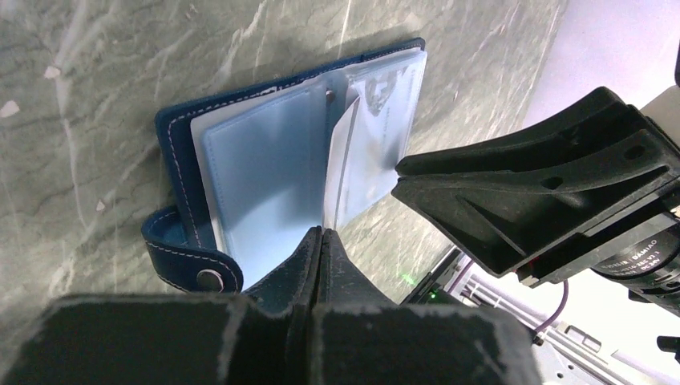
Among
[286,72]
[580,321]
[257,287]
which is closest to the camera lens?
[257,287]

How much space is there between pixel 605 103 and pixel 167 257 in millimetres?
215

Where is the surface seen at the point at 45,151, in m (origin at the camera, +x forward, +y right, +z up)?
(0.095, -0.081, 0.012)

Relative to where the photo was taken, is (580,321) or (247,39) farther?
(580,321)

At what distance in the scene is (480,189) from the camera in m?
0.185

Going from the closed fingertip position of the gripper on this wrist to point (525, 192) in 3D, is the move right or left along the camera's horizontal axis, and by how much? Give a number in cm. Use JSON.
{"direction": "right", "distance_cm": 10.0}

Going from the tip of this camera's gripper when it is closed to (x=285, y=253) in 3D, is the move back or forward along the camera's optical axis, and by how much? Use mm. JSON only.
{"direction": "forward", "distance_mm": 33}

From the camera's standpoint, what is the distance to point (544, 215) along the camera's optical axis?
7.25 inches

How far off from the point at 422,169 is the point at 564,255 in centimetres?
9.0

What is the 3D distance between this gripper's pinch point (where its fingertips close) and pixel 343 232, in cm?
9.7

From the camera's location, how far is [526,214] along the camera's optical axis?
188 mm

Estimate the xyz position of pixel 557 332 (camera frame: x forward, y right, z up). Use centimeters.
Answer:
(72.3, 46.1, -29.1)

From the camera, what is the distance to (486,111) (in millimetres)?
361

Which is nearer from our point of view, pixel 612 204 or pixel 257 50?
pixel 257 50

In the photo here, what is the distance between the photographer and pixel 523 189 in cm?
17.2

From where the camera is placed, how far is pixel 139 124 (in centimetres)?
11.0

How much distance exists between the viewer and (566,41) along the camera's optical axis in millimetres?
456

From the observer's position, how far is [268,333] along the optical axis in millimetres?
44

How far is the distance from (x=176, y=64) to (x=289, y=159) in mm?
58

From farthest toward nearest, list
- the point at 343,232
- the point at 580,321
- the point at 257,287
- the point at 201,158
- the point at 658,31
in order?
the point at 580,321
the point at 658,31
the point at 343,232
the point at 201,158
the point at 257,287

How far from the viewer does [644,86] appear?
43.7 cm

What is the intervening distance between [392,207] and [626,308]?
25.72 inches

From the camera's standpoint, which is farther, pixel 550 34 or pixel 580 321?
pixel 580 321

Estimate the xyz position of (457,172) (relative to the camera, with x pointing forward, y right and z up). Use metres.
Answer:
(0.193, 0.066, 0.012)

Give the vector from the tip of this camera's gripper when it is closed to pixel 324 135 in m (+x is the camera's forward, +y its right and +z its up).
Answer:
(0.016, -0.001, 0.045)

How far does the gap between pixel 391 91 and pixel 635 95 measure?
45.6 cm

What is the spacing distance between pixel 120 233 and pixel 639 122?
0.236m
